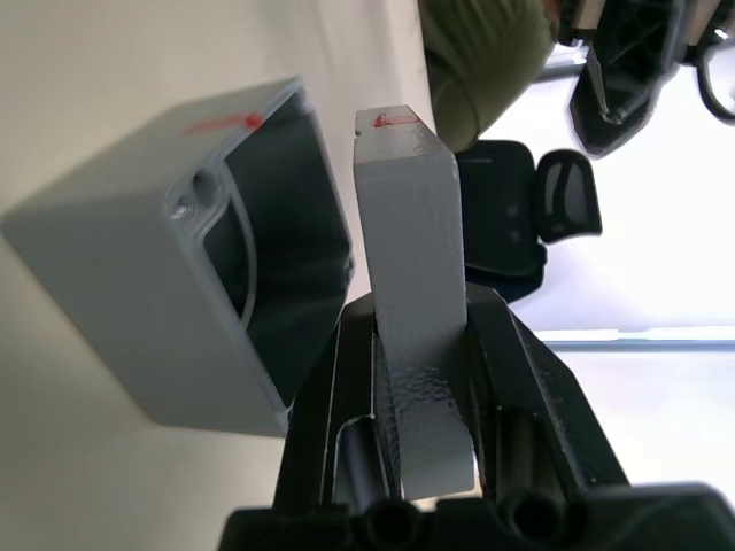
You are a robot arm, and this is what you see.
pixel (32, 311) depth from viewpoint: 94 mm.
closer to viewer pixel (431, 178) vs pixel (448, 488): Pixel (431, 178).
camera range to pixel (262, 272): 157 mm.
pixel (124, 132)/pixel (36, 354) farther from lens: Pixel (124, 132).
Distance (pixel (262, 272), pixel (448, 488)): 95 mm.
